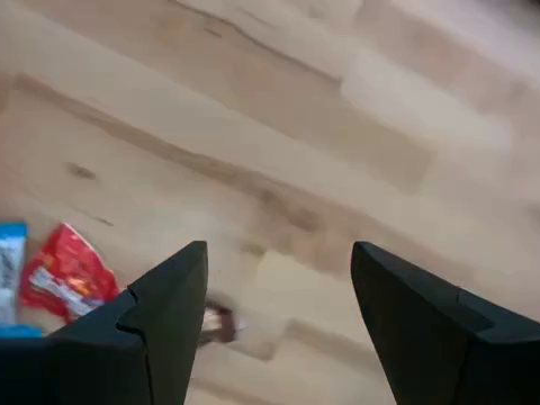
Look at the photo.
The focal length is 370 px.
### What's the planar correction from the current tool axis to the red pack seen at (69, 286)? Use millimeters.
Go 146 millimeters to the left and 95 millimeters down.

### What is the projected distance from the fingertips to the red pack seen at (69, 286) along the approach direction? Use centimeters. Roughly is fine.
That'd be 13 centimeters.

